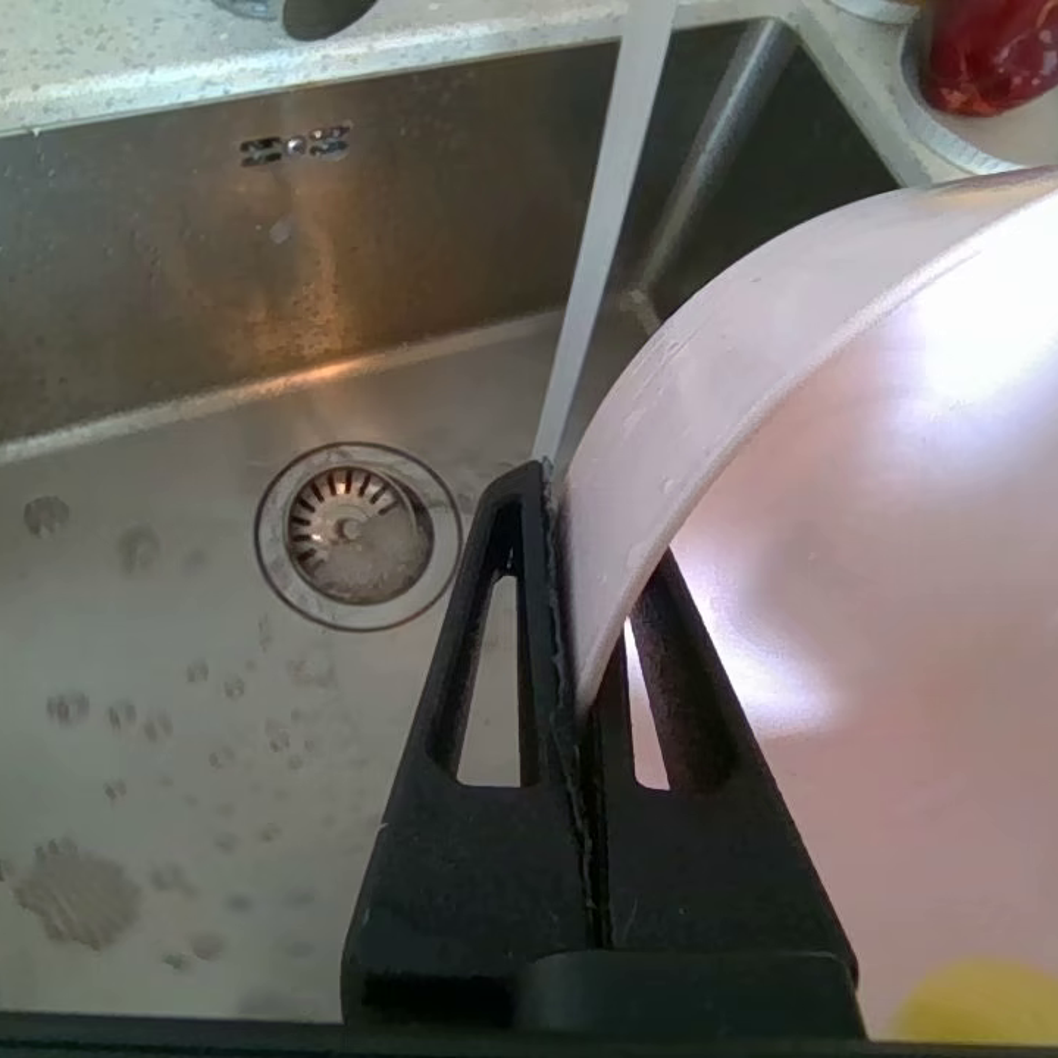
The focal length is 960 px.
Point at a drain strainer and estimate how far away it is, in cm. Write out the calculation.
Position in the image: (354, 526)
Edge pixels: (357, 444), (357, 629)
Span in the image = 629 - 444 = 185 px
Real span ~ 10.9 cm
Depth = focal length * real span / span in the image = 960 * 10.9 / 185 = 56.6 cm
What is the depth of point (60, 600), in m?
0.50
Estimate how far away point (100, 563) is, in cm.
50.9
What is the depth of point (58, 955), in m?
0.44
